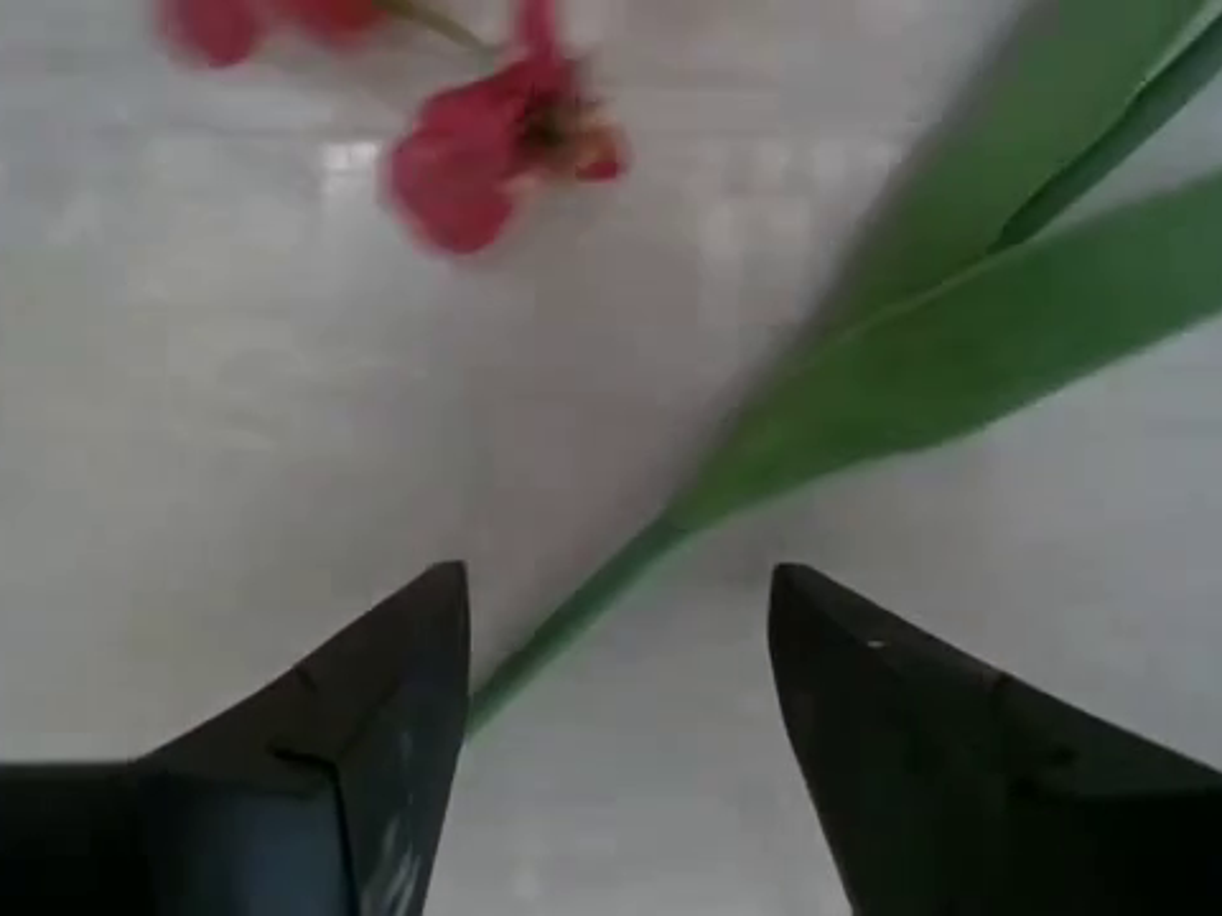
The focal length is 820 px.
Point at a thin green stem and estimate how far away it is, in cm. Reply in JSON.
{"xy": [1177, 87], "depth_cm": 10.3}
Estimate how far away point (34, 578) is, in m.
0.12
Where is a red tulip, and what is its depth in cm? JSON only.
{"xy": [515, 131], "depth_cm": 10.6}
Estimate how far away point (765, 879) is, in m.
0.13
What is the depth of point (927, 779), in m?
0.07
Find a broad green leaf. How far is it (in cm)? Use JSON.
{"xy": [1098, 291], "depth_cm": 10.8}
